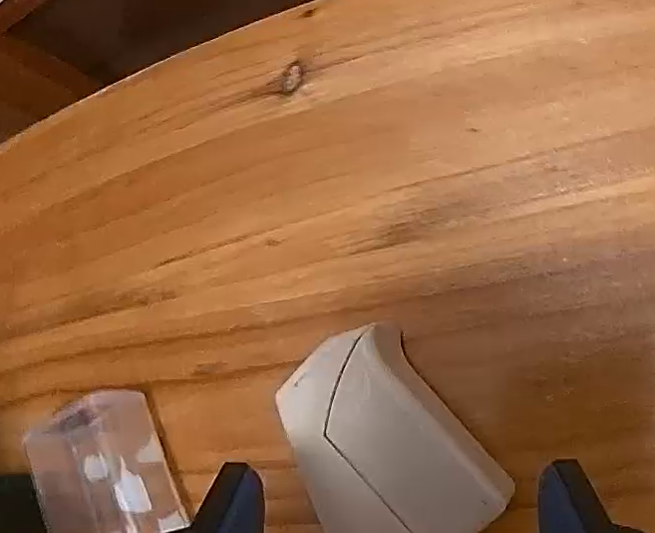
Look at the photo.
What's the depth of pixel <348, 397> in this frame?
The camera is 6 inches from pixel <348, 397>.
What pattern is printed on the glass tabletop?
The tabletop isn't glass; it is wood with a visible grain.
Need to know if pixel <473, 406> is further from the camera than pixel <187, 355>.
no
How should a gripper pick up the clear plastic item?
Grip it gently by its opposite sides, since thin clear plastic could crack or bend if squeezed hard.
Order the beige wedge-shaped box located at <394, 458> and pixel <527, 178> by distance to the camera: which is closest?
The nearer one is the beige wedge-shaped box located at <394, 458>.
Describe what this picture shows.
A wooden surface with a curved edge holds an angular off-white plastic object and a clear plastic item with white patches, with dark gripper fingertips at the bottom of the view.
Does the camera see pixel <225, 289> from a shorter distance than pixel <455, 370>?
no
